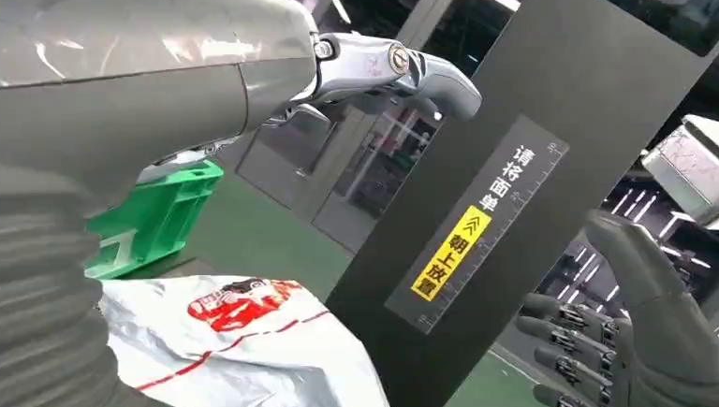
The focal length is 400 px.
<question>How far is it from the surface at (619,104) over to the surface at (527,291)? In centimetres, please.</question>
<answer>16.4 centimeters</answer>
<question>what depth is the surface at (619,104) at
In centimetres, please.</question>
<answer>30.2 centimeters</answer>
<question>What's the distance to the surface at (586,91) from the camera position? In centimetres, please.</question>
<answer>30.5 centimeters</answer>
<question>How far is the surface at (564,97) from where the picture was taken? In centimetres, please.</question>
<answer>30.9 centimeters</answer>
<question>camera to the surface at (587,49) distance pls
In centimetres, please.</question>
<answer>30.4 centimeters</answer>
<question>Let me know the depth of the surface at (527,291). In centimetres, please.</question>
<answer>32.5 centimeters</answer>
